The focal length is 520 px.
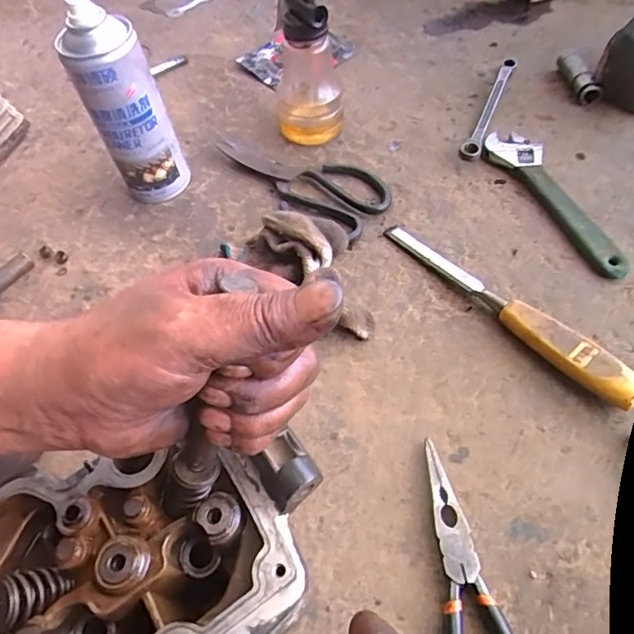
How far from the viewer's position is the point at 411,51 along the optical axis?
696 mm

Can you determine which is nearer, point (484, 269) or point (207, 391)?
point (207, 391)

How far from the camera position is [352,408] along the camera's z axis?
0.39 meters

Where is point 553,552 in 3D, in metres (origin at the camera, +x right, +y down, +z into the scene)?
(0.149, 0.148, 0.325)

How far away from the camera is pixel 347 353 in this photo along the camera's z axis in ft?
1.38

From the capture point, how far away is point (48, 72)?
70.1cm

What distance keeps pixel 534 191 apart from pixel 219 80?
0.41 metres

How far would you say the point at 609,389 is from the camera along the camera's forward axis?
14.42 inches

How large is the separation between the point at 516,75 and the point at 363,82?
0.623 ft

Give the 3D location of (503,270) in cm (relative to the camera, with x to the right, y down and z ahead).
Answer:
(16.6, -4.2, 46.0)

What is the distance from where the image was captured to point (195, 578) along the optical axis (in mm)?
285

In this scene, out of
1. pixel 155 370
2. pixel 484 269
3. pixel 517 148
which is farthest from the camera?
pixel 517 148

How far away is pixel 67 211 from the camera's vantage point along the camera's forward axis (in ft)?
1.79

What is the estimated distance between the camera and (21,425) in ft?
0.74

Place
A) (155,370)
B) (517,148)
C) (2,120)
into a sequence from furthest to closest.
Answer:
(2,120) → (517,148) → (155,370)

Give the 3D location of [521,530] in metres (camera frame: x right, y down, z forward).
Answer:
(0.132, 0.138, 0.334)

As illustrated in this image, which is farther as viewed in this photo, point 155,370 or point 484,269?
point 484,269

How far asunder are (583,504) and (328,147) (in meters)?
0.42

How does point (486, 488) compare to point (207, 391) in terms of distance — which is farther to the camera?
point (486, 488)

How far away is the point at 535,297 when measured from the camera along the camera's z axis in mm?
436

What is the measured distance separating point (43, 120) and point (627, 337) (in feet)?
2.24

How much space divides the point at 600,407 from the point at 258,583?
0.28 meters

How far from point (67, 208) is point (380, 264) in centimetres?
33.8
